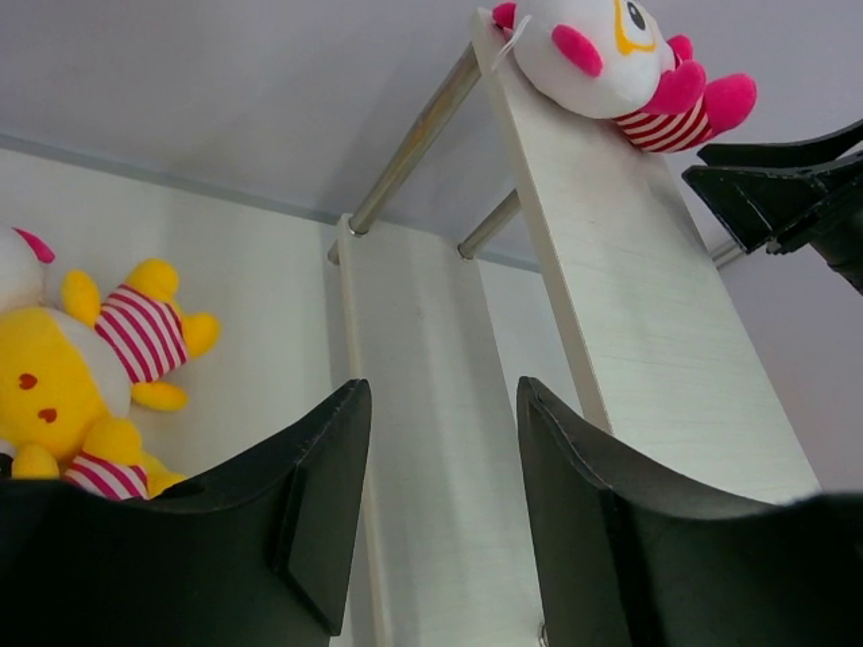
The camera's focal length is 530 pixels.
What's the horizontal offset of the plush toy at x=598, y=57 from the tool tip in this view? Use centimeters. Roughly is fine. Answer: Right by 10cm
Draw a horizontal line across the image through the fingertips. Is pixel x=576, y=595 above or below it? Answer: Below
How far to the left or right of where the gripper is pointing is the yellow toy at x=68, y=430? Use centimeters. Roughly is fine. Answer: Left by 27cm
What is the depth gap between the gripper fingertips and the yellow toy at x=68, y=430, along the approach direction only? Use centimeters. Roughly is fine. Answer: 10cm
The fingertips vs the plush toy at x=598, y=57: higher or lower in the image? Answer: Lower
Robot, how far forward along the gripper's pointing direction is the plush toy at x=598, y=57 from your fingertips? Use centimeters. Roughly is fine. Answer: 28cm
